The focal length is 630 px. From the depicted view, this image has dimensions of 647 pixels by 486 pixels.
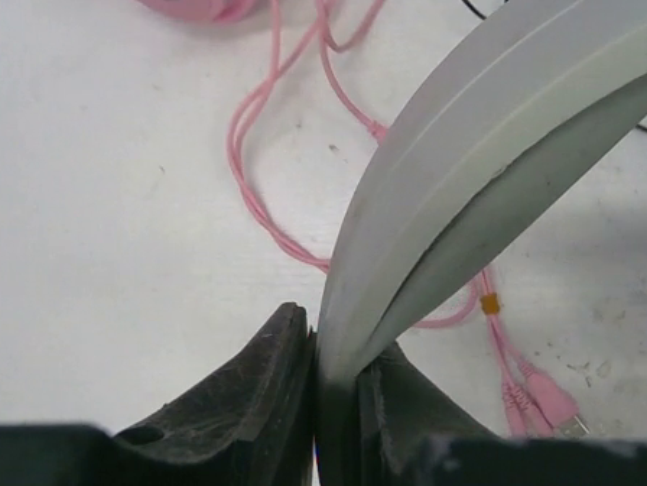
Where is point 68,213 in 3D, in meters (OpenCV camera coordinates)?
(-0.172, -0.020, 0.432)

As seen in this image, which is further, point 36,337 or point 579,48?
point 36,337

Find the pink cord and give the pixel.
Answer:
(239, 138)

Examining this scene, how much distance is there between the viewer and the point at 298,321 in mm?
128

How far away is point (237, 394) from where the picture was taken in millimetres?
91

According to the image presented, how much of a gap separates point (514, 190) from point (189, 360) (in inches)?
13.15

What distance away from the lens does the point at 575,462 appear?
0.032 meters

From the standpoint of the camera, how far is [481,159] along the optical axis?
0.088 m

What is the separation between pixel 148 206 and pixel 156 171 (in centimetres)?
2.4

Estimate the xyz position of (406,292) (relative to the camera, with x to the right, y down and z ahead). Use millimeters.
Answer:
(14, 8, 103)

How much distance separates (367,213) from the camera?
0.104 metres

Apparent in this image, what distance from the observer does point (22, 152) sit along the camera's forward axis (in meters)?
0.445

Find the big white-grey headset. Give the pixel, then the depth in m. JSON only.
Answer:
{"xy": [556, 52], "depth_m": 0.085}

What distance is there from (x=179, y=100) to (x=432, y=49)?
168 millimetres

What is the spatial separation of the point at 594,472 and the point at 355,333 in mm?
70

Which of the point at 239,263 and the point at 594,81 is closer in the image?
the point at 594,81

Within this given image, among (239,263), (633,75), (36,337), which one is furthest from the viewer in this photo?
(36,337)

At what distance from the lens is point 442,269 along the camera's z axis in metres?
0.104

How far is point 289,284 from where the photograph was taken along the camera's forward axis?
1.288 feet
